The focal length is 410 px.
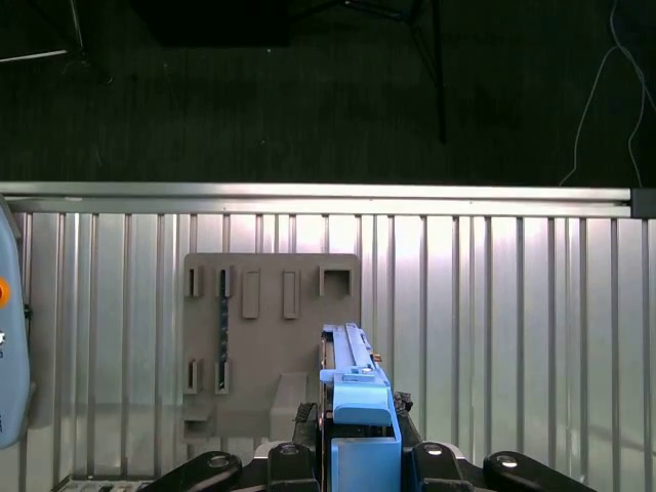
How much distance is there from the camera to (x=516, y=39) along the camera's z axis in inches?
52.93

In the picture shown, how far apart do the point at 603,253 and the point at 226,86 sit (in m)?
1.192

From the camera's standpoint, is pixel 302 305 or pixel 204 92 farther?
pixel 204 92

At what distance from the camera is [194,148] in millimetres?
1309

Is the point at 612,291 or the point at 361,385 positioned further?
the point at 612,291

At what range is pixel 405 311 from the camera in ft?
1.604

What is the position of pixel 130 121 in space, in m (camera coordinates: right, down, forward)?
(-0.637, -0.424, 1.309)

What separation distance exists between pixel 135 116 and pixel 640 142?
167.2 centimetres

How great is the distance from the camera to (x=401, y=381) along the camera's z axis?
48.6cm

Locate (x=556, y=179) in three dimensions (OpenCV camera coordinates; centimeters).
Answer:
(75.6, -23.8, 133.0)

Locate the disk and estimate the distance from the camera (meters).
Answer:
(354,394), 0.130 meters

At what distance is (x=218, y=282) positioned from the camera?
1.524 ft

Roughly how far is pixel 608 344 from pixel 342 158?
0.968 meters

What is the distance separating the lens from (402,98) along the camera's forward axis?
1.323 metres

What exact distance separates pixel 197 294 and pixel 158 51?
118.8 cm

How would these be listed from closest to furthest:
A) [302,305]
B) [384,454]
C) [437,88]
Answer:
1. [384,454]
2. [302,305]
3. [437,88]

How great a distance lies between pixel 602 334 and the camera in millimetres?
492

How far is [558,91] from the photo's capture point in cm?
134.2
